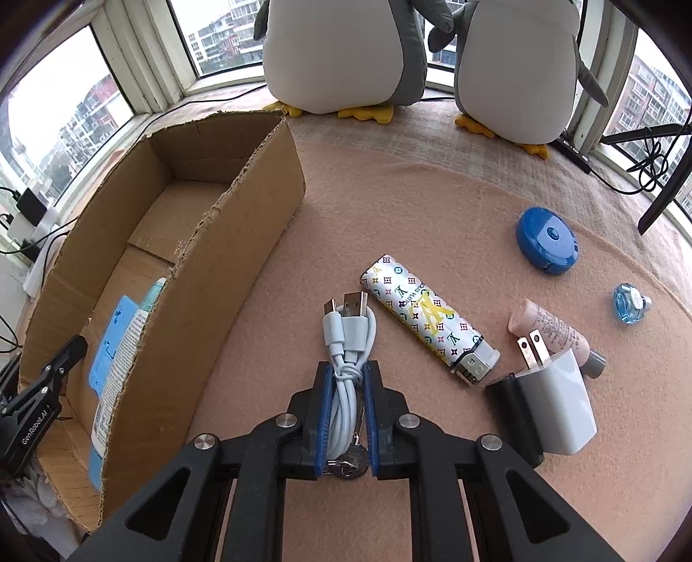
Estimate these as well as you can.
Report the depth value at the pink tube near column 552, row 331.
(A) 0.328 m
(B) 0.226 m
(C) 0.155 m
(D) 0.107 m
D
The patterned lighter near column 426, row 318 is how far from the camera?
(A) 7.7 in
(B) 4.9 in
B
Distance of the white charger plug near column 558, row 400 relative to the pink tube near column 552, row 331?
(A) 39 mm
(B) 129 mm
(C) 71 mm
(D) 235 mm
A
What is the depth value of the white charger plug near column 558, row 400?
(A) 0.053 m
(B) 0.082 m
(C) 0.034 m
B
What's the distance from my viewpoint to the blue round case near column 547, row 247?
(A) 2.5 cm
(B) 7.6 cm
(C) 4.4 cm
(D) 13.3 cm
D
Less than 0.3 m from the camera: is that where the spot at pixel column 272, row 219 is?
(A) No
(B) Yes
B
